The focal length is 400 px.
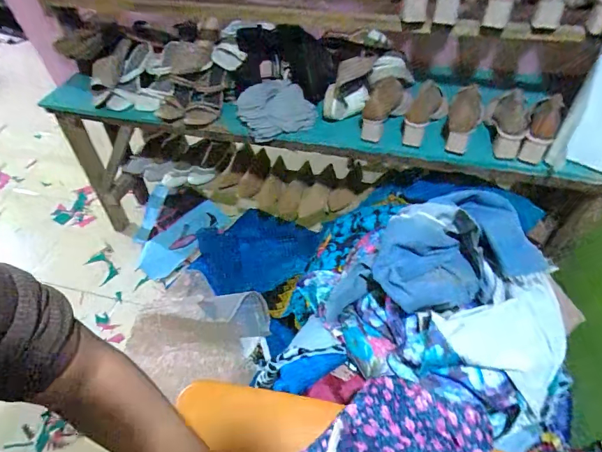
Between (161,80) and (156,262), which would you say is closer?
(161,80)

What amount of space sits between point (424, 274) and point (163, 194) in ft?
4.289

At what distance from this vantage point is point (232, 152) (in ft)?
4.836

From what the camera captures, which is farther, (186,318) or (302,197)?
(302,197)

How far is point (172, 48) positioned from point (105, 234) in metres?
0.816

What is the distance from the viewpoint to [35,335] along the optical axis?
27.4 cm

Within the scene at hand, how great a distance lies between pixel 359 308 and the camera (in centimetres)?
66.9

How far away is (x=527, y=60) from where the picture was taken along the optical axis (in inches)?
41.55

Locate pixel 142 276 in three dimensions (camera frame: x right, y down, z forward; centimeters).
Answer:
(-59.2, 18.6, 147.7)

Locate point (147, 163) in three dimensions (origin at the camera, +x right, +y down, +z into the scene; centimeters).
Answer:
(-56.9, -23.1, 146.7)

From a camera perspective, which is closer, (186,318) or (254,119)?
(254,119)

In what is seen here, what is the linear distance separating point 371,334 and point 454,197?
0.254 m

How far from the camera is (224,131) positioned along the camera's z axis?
103.5cm

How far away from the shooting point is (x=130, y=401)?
0.354 metres

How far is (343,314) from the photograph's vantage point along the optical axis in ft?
2.243

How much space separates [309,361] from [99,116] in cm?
96.0

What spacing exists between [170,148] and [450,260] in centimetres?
123.2

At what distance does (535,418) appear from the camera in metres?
0.551

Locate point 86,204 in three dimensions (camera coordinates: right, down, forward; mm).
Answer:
(-948, -94, 1751)

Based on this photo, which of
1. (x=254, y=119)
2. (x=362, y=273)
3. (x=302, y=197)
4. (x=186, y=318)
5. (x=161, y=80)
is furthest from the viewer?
(x=302, y=197)

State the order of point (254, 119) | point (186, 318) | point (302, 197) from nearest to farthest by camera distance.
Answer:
point (254, 119) → point (186, 318) → point (302, 197)

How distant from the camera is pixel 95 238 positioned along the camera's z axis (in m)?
1.606

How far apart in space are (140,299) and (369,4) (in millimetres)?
1194
